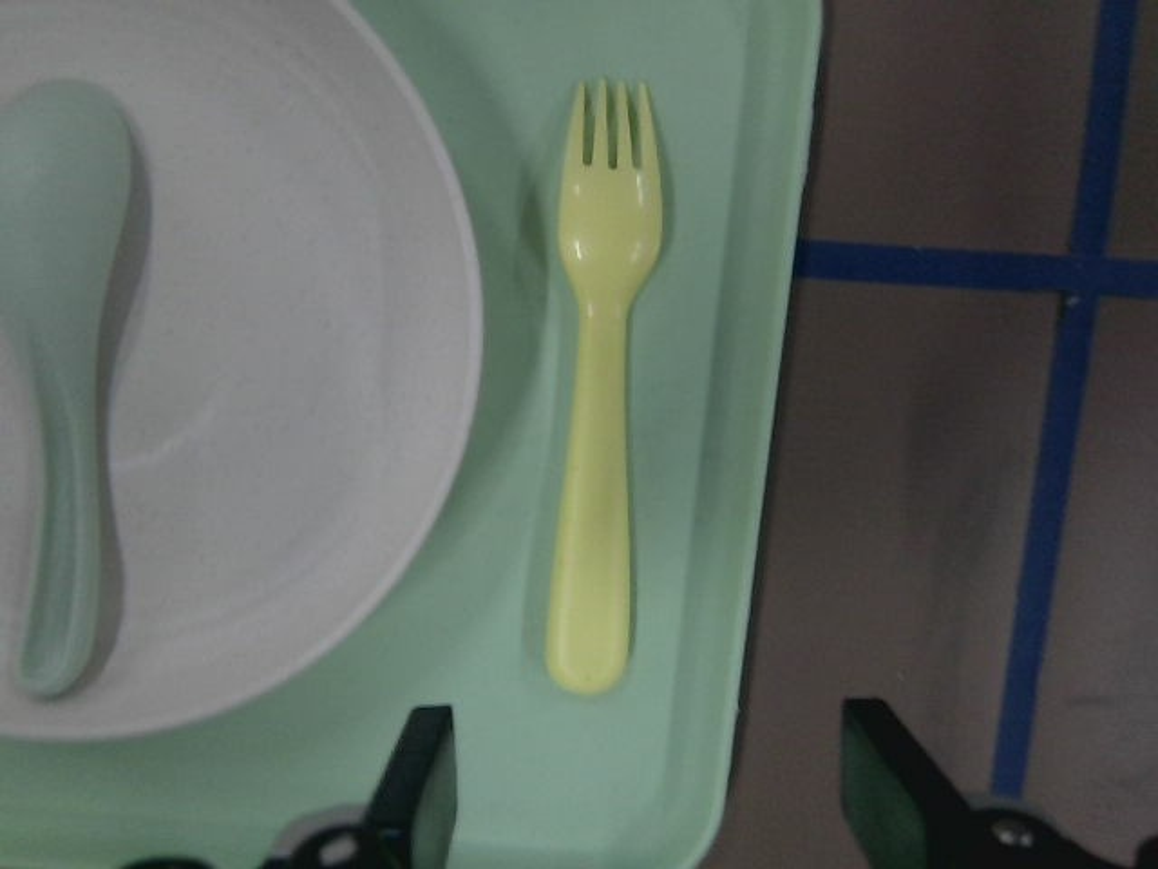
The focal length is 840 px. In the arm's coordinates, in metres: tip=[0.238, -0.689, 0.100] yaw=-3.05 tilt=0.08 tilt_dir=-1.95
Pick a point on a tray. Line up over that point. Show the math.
Tray: pixel (612, 779)
Where the gripper would land: (616, 628)
Error right in the picture ≈ -0.001 m
Error up in the picture ≈ -0.053 m
Picture right, in the arm's axes = (cos(yaw), sin(yaw)) = (cos(-3.05), sin(-3.05)) = (-0.996, -0.091)
Picture up, in the arm's axes = (-sin(yaw), cos(yaw)) = (0.091, -0.996)
Move = error right × picture right + error up × picture up = -0.001 × (-0.996, -0.091) + (-0.053) × (0.091, -0.996) = (-0.004, 0.053) m
Goal = tip + move = (0.238, -0.689) + (-0.004, 0.053) = (0.234, -0.636) m
Length of the move = √((-0.004)² + 0.053²) = 0.053 m
Lined up before moving (within 0.02 m)? 0.053 ≥ 0.02, so no
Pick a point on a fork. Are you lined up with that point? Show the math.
Fork: pixel (608, 194)
Where the gripper would land: (616, 628)
Error right in the picture ≈ -0.001 m
Error up in the picture ≈ 0.123 m
Picture right, in the arm's axes = (cos(yaw), sin(yaw)) = (cos(-3.05), sin(-3.05)) = (-0.996, -0.091)
Picture up, in the arm's axes = (-sin(yaw), cos(yaw)) = (0.091, -0.996)
Move = error right × picture right + error up × picture up = -0.001 × (-0.996, -0.091) + 0.123 × (0.091, -0.996) = (0.012, -0.122) m
Goal = tip + move = (0.238, -0.689) + (0.012, -0.122) = (0.250, -0.811) m
Length of the move = √(0.012² + (-0.122)²) = 0.123 m
Lined up (within 0.02 m)? 0.123 ≥ 0.02, so no
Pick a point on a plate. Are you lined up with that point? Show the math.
Plate: pixel (295, 312)
Where the gripper would land: (616, 628)
Error right in the picture ≈ -0.092 m
Error up in the picture ≈ 0.093 m
Picture right, in the arm's axes = (cos(yaw), sin(yaw)) = (cos(-3.05), sin(-3.05)) = (-0.996, -0.091)
Picture up, in the arm's axes = (-sin(yaw), cos(yaw)) = (0.091, -0.996)
Move = error right × picture right + error up × picture up = -0.092 × (-0.996, -0.091) + 0.093 × (0.091, -0.996) = (0.100, -0.084) m
Goal = tip + move = (0.238, -0.689) + (0.100, -0.084) = (0.338, -0.773) m
Length of the move = √(0.100² + (-0.084)²) = 0.131 m
Lined up (within 0.02 m)? 0.131 ≥ 0.02, so no
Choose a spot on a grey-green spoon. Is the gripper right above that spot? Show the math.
Grey-green spoon: pixel (66, 149)
Where the gripper would land: (616, 628)
Error right in the picture ≈ -0.151 m
Error up in the picture ≈ 0.138 m
Picture right, in the arm's axes = (cos(yaw), sin(yaw)) = (cos(-3.05), sin(-3.05)) = (-0.996, -0.091)
Picture up, in the arm's axes = (-sin(yaw), cos(yaw)) = (0.091, -0.996)
Move = error right × picture right + error up × picture up = -0.151 × (-0.996, -0.091) + 0.138 × (0.091, -0.996) = (0.163, -0.124) m
Goal = tip + move = (0.238, -0.689) + (0.163, -0.124) = (0.401, -0.813) m
Length of the move = √(0.163² + (-0.124)²) = 0.205 m
Lined up (within 0.02 m)? 0.205 ≥ 0.02, so no
